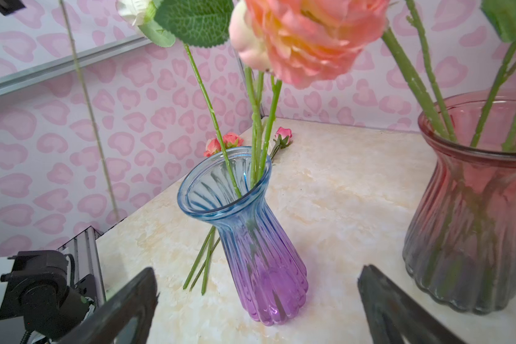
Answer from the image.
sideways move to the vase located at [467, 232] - Right 20 centimeters
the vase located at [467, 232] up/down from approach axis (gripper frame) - Down 6 centimeters
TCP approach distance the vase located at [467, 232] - 9 centimeters
